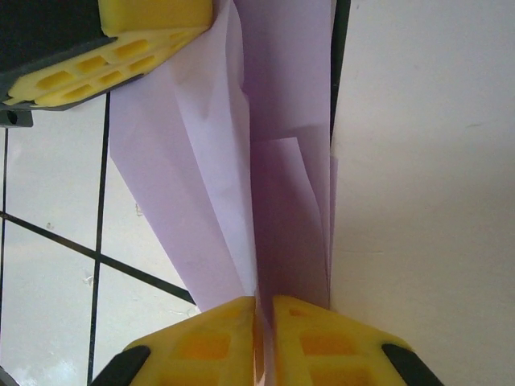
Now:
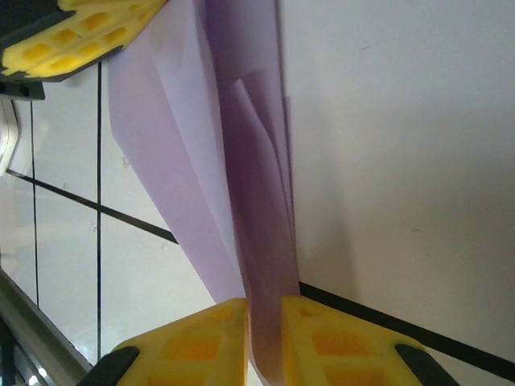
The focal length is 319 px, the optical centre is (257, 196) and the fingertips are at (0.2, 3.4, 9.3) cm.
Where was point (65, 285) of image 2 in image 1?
[41, 342]
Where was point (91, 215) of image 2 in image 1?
[85, 264]
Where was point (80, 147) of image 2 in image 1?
[75, 184]
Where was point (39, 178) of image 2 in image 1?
[13, 212]
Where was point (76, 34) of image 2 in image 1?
[105, 62]
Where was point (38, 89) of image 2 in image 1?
[26, 116]
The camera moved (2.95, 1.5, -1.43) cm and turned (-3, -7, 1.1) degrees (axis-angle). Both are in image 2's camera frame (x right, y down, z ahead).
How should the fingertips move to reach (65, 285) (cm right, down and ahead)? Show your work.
Same point in image 1: (41, 342)
Lens distortion: small
Without the rotation = (41, 342) rotated by (3, 7, -1.1) degrees = (100, 316)
Disparity in x = 100 − 65 = 35 px
Pixels from centre = 100 − 257 = -157 px
Depth = (focal length × move right − pixels from centre × move ahead) ÷ disparity = (319 × 2.95 − (-157) × (-1.43)) ÷ 35 = (941.05 − 224.51) ÷ 35 = 716.54 ÷ 35 = 20.5 cm
Right of the camera ≈ -12.5 cm
Down from the camera ≈ 5.8 cm
From the fingertips = (right, down, depth) − fingertips = (-12.5, 5.8, 20.5) − (0.2, 3.4, 9.3) = (-12.7, 2.4, 11.2) cm
Would the fingertips close on that exact spot? no
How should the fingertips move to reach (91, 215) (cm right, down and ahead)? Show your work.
Same point in image 1: (85, 264)
Lens distortion: small
Without the rotation = (85, 264) rotated by (3, 7, -1.1) degrees = (135, 246)
Disparity in x = 135 − 91 = 44 px
Pixels from centre = 135 − 257 = -122 px
Depth = (focal length × move right − pixels from centre × move ahead) ÷ disparity = (319 × 2.95 − (-122) × (-1.43)) ÷ 44 = (941.05 − 174.46) ÷ 44 = 766.59 ÷ 44 = 17.4 cm
Right of the camera = (x − centre x) × depth ÷ focal length = (91 − 257) × 17.4 ÷ 319 = -9.1 cm
Down from the camera = (y − centre y) × depth ÷ focal length = (215 − 196) × 17.4 ÷ 319 = 1.0 cm
From the fingertips = (right, down, depth) − fingertips = (-9.1, 1.0, 17.4) − (0.2, 3.4, 9.3) = (-9.3, -2.4, 8.1) cm
Would the fingertips close on that exact spot? no
